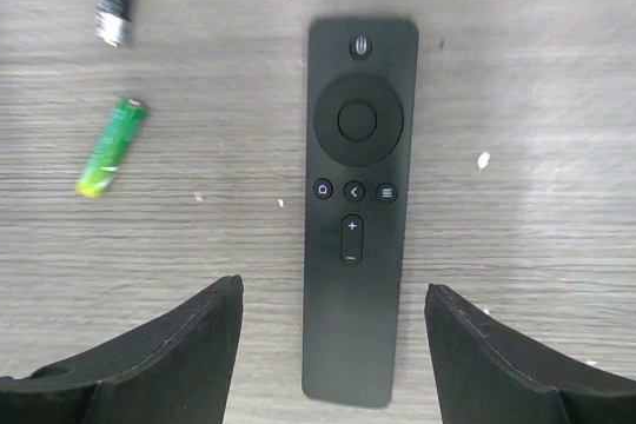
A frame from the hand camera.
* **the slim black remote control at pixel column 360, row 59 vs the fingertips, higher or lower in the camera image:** higher
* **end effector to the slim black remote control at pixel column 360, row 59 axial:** 2.6 in
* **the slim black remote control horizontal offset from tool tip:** 0.4 in right
